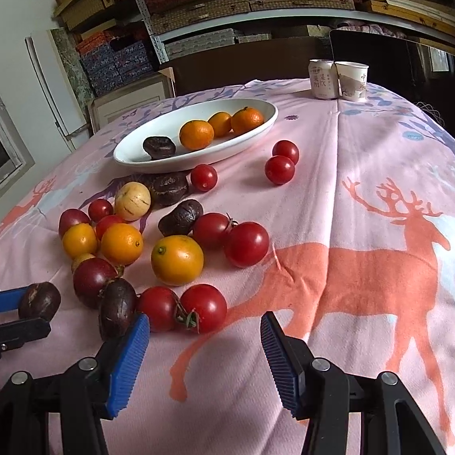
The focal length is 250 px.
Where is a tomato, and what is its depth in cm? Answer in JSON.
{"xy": [247, 243], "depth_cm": 16.3}
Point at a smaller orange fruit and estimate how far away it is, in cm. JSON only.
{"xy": [196, 134], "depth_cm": 29.3}
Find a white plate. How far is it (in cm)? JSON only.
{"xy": [129, 152], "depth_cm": 36.1}
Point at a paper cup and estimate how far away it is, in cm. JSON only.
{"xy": [351, 73], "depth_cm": 32.4}
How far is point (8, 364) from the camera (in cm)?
15.1
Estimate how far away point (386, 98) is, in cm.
34.1
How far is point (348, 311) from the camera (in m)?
0.128
